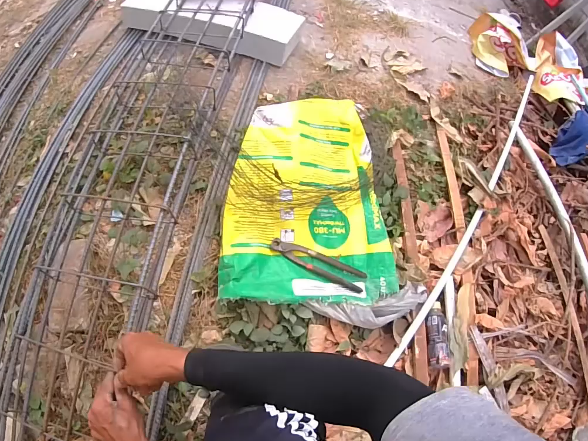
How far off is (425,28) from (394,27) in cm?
15.9

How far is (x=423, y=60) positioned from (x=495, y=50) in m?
0.355

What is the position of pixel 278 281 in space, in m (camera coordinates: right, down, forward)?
(-0.031, 0.121, 0.705)

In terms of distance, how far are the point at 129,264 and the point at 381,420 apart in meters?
0.579

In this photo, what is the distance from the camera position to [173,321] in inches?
26.99

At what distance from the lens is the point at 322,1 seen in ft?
3.951

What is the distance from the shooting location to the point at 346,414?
0.345 metres

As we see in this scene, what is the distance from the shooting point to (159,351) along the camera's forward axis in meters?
0.402

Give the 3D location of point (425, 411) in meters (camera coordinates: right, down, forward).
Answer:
(0.121, 0.162, 0.270)

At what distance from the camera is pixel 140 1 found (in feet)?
2.918

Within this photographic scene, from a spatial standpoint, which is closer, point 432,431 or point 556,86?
point 432,431

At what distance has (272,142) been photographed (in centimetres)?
78.8

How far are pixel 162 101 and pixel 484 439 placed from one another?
39.01 inches

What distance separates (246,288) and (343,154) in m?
0.395

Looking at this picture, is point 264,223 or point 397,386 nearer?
point 397,386

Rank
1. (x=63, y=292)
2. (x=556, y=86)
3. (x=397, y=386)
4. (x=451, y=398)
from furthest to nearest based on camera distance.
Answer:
(x=556, y=86) → (x=63, y=292) → (x=397, y=386) → (x=451, y=398)

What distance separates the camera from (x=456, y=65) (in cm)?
117.4

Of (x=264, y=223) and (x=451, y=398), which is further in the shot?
(x=264, y=223)

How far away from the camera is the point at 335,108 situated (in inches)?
32.77

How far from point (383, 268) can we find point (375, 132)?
1.251 ft

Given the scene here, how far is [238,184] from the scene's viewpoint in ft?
2.397

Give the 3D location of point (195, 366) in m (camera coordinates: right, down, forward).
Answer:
(-0.112, 0.166, 0.379)

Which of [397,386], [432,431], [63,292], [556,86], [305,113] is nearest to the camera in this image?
[432,431]
